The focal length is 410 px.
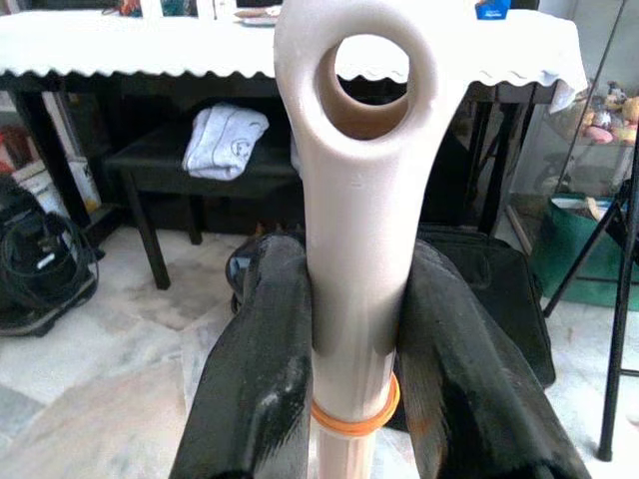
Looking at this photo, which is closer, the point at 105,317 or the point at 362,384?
the point at 362,384

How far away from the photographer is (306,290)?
0.076 meters

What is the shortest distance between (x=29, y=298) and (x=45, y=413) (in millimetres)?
289

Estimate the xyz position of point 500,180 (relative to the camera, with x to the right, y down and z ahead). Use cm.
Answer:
(45.3, -14.1, 103.5)

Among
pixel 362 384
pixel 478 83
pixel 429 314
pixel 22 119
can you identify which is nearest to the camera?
pixel 429 314

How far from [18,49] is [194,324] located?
2.548ft

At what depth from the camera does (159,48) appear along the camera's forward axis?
88.6 cm

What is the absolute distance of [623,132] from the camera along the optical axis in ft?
3.685

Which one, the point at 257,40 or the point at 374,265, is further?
the point at 257,40

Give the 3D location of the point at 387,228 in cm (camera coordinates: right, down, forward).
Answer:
(1.1, -0.1, 6.9)

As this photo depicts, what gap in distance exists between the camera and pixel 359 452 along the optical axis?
117mm

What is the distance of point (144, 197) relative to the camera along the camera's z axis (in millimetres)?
1067

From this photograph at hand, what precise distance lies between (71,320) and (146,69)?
2.366ft

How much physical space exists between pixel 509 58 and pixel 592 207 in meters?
0.602

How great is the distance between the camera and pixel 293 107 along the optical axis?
0.063 meters

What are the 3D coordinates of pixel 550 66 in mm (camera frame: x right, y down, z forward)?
(439, -327, 784)

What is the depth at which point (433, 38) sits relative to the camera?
0.056 m

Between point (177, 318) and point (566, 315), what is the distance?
3.585 ft

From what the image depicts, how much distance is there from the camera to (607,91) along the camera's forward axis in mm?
1086

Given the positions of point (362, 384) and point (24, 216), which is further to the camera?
point (24, 216)

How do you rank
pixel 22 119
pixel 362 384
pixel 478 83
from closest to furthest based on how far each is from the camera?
pixel 362 384 → pixel 478 83 → pixel 22 119

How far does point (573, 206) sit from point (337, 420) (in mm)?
1280

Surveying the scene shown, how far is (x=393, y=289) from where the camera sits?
0.256 feet
